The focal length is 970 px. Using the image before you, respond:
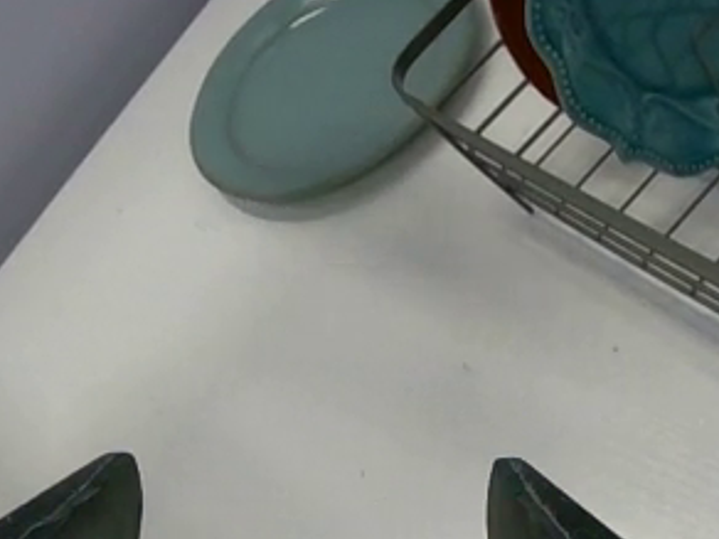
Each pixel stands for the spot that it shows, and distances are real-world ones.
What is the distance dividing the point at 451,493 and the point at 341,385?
0.331ft

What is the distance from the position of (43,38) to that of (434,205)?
1.333 feet

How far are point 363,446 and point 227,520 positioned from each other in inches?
3.49

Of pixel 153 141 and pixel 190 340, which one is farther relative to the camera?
pixel 153 141

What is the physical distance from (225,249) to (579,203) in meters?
0.298

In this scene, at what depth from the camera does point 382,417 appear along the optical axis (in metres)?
0.509

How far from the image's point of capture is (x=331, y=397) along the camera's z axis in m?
0.534

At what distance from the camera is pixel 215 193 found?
2.250 feet

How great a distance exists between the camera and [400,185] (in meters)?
0.598

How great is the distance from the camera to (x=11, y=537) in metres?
0.103

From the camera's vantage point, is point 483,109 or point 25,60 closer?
point 483,109

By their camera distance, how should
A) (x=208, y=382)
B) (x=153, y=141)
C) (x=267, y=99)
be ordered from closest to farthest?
(x=208, y=382), (x=267, y=99), (x=153, y=141)

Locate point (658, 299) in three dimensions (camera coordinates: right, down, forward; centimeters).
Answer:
(14.5, 1.5, 46.9)

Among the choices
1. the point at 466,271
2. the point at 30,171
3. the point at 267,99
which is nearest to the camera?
the point at 466,271

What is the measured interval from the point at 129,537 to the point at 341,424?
38.4 centimetres

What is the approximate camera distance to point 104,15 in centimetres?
83.2

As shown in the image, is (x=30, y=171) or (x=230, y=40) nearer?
(x=230, y=40)

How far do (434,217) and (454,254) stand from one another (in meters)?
0.033

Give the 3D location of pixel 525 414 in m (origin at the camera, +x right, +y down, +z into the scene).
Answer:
(0.081, 0.071, 0.469)

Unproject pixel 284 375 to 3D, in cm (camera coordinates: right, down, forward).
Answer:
(-4.4, 6.2, 56.1)

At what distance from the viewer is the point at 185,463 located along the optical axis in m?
0.561

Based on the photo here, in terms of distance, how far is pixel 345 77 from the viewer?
67.1 cm

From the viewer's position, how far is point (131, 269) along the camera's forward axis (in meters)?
0.688
